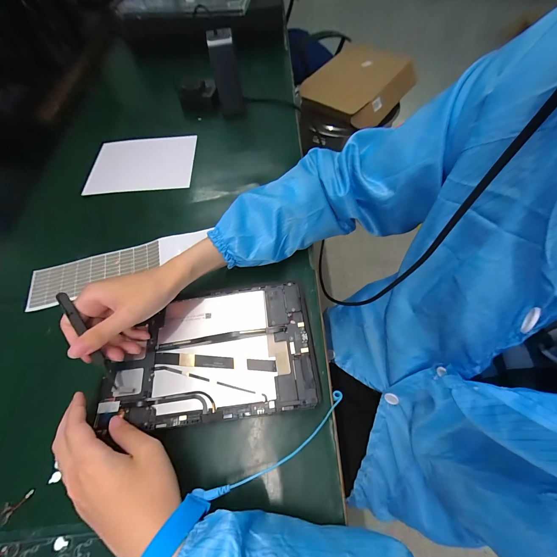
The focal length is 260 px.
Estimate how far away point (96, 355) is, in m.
0.266
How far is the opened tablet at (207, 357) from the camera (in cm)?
30.6
